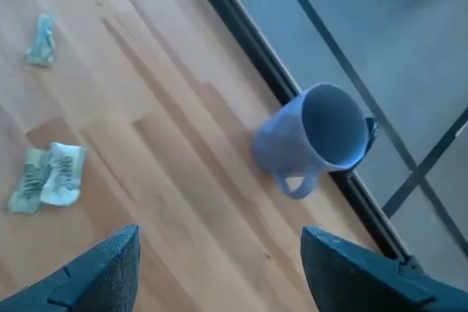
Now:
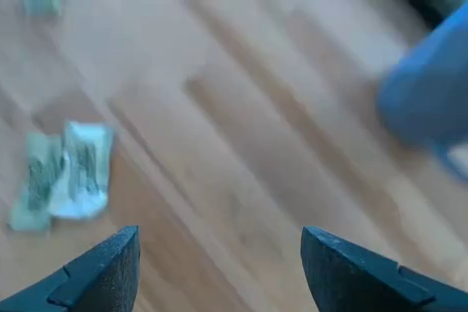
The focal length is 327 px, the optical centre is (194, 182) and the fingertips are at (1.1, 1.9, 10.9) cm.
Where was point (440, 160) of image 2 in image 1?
[278, 181]
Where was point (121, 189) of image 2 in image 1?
[88, 188]
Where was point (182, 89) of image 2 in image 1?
[131, 126]
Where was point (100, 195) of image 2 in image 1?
[74, 191]
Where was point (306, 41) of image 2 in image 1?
[212, 105]
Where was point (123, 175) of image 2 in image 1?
[90, 179]
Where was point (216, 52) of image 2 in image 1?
[154, 105]
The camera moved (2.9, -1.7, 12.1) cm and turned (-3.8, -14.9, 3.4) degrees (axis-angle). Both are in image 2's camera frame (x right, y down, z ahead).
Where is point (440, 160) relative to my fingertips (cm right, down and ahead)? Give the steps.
In image 1: (278, 181)
Lens distortion: small
Corrected for the turn = (278, 181) rotated by (3.8, 14.9, -3.4) degrees = (377, 150)
Disparity in x = 377 − 440 = -63 px
Pixels from centre = 377 − 194 = 183 px
Depth = (focal length × move right − pixels from centre × move ahead) ÷ disparity = (327 × 2.9 − 183 × 12.1) ÷ (-63) = (948.3 − 2214.3) ÷ (-63) = -1266 ÷ (-63) = 20.1 cm
Right of the camera ≈ 15.3 cm
Down from the camera ≈ -1.4 cm
Offset = (right, down, depth) − fingertips = (15.3, -1.4, 20.1) − (1.1, 1.9, 10.9) = (14.2, -3.3, 9.2) cm
Between the fingers? no
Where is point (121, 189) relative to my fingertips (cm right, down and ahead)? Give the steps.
In image 1: (88, 188)
Lens distortion: small
Corrected for the turn = (88, 188) rotated by (3.8, 14.9, -3.4) degrees = (176, 170)
Disparity in x = 176 − 121 = 55 px
Pixels from centre = 176 − 194 = -18 px
Depth = (focal length × move right − pixels from centre × move ahead) ÷ disparity = (327 × 2.9 − (-18) × 12.1) ÷ 55 = (948.3 − (-217.8)) ÷ 55 = 1166.1 ÷ 55 = 21.2 cm
Right of the camera = (x − centre x) × depth ÷ focal length = (121 − 194) × 21.2 ÷ 327 = -4.7 cm
Down from the camera = (y − centre y) × depth ÷ focal length = (189 − 182) × 21.2 ÷ 327 = 0.5 cm
Offset = (right, down, depth) − fingertips = (-4.7, 0.5, 21.2) − (1.1, 1.9, 10.9) = (-5.8, -1.4, 10.3) cm
Between the fingers? no
